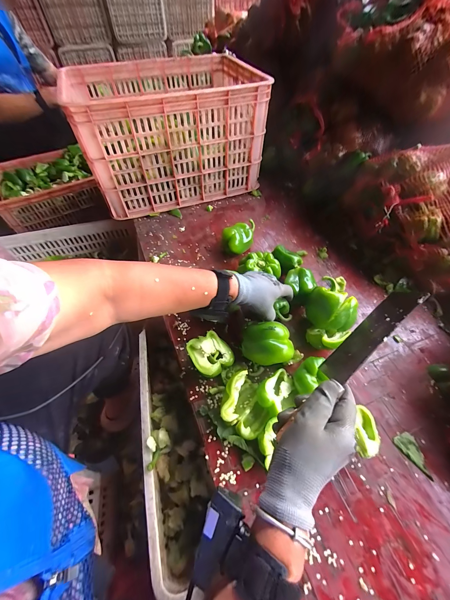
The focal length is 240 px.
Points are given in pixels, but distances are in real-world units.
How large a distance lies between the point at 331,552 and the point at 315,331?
1.056ft

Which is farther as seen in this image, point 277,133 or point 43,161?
point 43,161

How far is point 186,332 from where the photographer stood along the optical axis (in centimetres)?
51.3

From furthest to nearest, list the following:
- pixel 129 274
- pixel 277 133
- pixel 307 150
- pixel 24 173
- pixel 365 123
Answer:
pixel 24 173
pixel 277 133
pixel 307 150
pixel 365 123
pixel 129 274

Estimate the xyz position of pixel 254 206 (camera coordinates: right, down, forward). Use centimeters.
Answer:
(9.7, -30.3, 76.6)

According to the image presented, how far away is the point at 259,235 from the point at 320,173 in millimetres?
270

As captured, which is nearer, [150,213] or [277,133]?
[150,213]

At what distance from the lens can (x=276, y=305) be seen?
0.486 meters

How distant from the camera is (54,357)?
1.177 feet

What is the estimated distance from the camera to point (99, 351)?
1.347 feet

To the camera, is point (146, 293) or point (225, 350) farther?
point (225, 350)

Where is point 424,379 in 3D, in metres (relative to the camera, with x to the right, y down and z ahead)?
(0.384, 0.153, 0.457)

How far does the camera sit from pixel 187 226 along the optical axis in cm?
71.1

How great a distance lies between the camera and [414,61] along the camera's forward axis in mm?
515

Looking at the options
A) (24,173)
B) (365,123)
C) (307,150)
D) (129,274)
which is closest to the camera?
(129,274)

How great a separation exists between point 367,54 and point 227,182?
1.396ft

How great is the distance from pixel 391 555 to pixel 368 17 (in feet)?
3.508

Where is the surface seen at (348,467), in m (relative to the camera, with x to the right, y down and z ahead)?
(0.197, 0.267, 0.377)

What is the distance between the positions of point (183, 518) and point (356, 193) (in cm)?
86.0

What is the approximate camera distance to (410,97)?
0.557m

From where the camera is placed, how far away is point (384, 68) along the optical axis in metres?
0.542

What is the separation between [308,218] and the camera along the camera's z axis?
29.81 inches

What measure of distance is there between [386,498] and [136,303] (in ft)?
1.530
